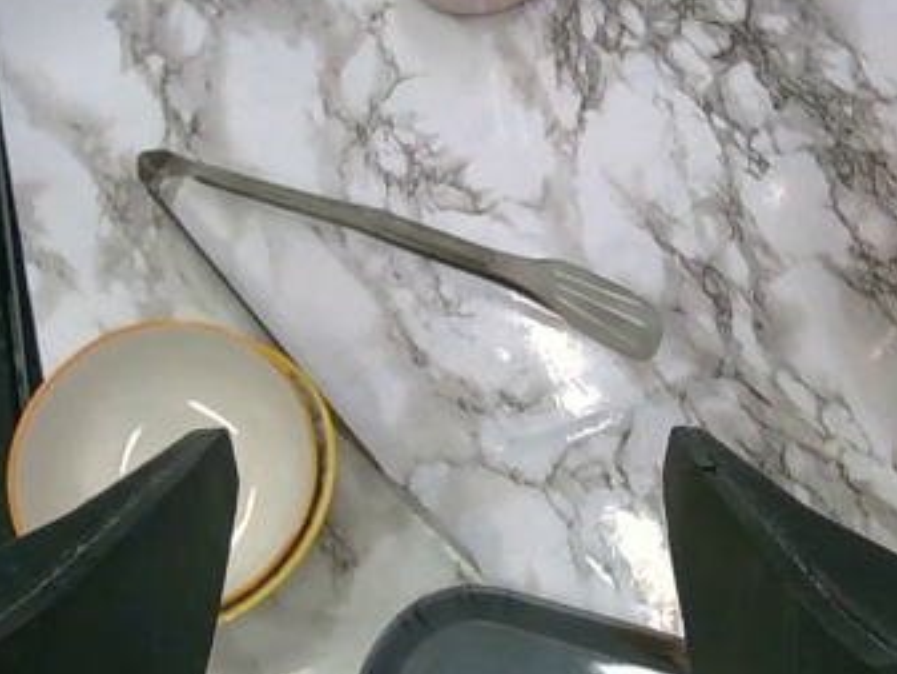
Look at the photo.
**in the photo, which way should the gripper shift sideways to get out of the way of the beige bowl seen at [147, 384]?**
Right.

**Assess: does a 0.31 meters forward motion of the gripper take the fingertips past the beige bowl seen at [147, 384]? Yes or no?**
Yes.

